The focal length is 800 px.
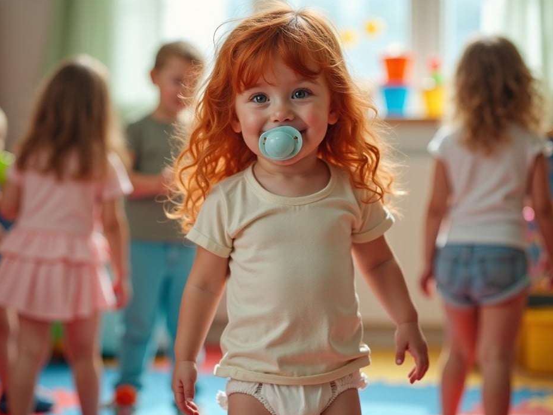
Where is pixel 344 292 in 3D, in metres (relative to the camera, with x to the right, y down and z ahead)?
(0.10, 0.13, 1.24)

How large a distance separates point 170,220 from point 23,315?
49 centimetres

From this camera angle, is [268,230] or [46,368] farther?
[46,368]

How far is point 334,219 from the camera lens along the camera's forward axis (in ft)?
4.08

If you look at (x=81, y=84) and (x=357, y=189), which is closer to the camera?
(x=357, y=189)

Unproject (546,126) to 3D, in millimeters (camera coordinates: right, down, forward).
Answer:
(699, -210, 2093)

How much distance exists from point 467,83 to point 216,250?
105 cm

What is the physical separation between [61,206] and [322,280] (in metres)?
1.02

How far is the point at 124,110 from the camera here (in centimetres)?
343

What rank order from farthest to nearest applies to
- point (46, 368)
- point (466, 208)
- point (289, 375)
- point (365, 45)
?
1. point (365, 45)
2. point (46, 368)
3. point (466, 208)
4. point (289, 375)

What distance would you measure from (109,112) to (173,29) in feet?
4.63

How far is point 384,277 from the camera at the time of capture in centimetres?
132

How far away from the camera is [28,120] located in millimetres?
2117

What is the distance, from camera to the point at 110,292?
2118 mm

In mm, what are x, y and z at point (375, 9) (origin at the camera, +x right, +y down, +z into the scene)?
(435, -875, 3556)

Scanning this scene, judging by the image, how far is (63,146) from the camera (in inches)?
80.0

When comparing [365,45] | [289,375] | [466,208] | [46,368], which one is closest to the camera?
[289,375]

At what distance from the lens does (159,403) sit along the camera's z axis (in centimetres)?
252

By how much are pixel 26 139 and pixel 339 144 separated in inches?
40.9

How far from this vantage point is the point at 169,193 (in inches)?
94.4

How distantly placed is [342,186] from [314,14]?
28 centimetres

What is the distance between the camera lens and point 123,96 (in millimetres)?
3435
